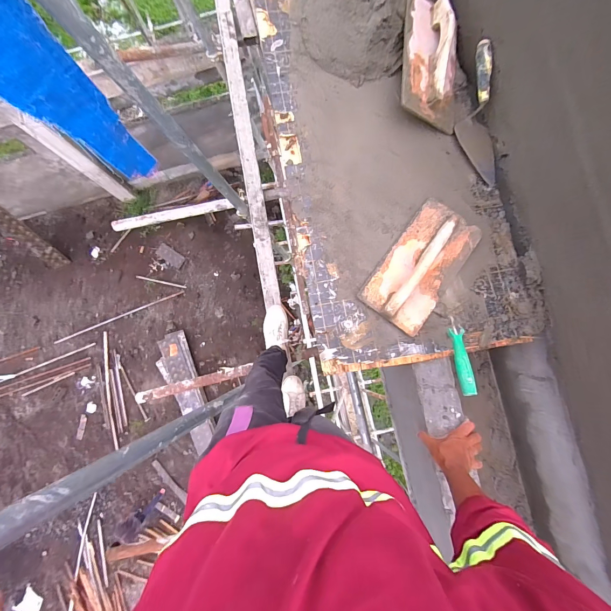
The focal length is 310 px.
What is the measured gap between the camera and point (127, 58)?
1.544 metres

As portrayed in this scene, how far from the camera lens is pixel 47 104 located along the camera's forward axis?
2.333 feet

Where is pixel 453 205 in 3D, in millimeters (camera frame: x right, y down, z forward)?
(350, -236, 733)

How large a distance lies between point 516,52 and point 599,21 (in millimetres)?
186

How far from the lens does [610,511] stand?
0.641m

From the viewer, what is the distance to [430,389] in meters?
0.702

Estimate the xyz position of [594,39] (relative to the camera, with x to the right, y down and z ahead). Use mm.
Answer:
(451, -416, 485)

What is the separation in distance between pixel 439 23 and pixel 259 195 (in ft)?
2.973

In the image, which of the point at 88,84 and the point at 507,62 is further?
the point at 88,84

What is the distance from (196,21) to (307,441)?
5.889ft

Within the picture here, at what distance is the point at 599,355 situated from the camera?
0.596 meters

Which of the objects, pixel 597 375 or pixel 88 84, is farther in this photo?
pixel 88 84

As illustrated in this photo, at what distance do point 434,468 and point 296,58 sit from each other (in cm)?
101.8

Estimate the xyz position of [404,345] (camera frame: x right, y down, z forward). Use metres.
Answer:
(0.222, 0.090, 0.695)

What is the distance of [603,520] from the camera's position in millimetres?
661

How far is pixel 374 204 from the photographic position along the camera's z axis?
2.398 feet

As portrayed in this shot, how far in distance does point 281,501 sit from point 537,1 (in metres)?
0.920

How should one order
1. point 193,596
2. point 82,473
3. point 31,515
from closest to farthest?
1. point 193,596
2. point 31,515
3. point 82,473

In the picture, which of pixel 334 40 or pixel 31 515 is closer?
pixel 31 515

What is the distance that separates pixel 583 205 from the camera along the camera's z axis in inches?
21.98

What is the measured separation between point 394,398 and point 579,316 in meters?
0.494

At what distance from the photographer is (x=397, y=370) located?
82.4 centimetres

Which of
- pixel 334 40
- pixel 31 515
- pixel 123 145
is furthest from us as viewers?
pixel 123 145
